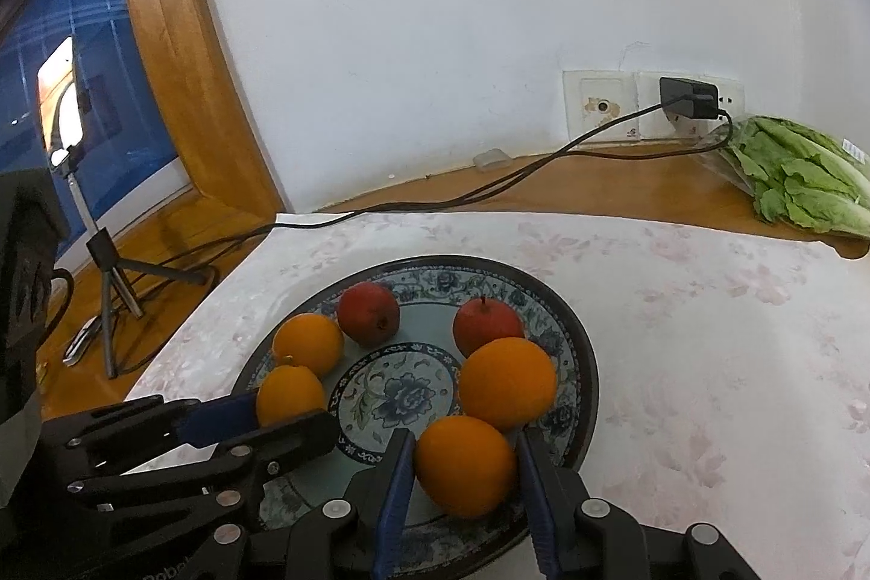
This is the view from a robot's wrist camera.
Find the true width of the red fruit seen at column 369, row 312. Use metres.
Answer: 0.03 metres.
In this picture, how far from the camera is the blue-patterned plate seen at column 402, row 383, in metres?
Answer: 0.17 metres.
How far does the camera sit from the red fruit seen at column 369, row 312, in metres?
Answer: 0.17 metres.
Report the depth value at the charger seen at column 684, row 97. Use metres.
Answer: 0.26 metres.
